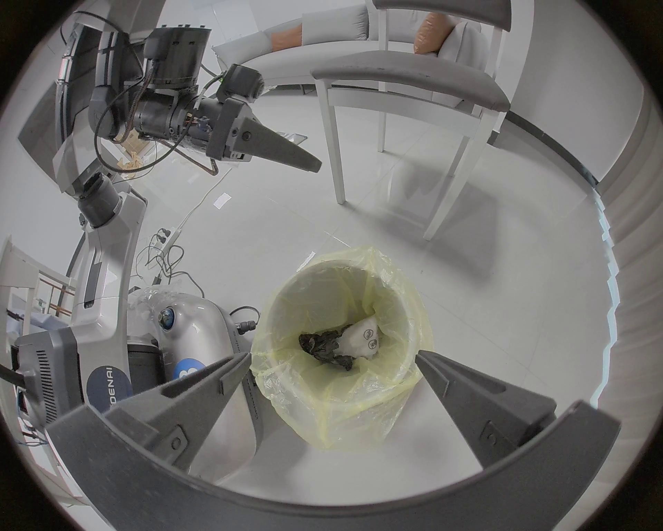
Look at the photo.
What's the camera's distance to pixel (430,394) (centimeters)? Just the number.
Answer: 37.2
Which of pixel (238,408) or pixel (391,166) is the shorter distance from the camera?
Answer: pixel (238,408)
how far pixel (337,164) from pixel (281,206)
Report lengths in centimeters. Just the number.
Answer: 29.9
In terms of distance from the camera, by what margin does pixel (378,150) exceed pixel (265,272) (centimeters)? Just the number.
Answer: 15.3
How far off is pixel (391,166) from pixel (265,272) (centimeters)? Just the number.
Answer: 66.6
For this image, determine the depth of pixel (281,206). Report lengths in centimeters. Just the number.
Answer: 68.5
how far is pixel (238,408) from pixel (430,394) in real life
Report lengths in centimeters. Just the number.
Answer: 45.0
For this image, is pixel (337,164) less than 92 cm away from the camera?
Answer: yes
